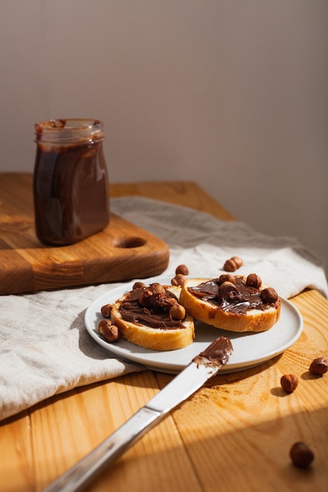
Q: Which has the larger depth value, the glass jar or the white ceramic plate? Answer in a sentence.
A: Of the glass jar and the white ceramic plate, the one with the larger depth is the glass jar.
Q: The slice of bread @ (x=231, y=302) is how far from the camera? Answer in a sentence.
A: The distance from the camera to the slice of bread @ (x=231, y=302) is 839 mm.
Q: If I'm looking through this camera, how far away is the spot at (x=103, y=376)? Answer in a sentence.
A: From where the picture was taken, the spot at (x=103, y=376) is about 777 mm away.
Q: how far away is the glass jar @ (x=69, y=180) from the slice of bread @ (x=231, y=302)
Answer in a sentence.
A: The segment joining the slice of bread @ (x=231, y=302) and the glass jar @ (x=69, y=180) has a length of 272 mm.
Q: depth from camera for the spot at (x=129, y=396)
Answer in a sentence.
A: The image puts the spot at (x=129, y=396) at a depth of 764 mm.
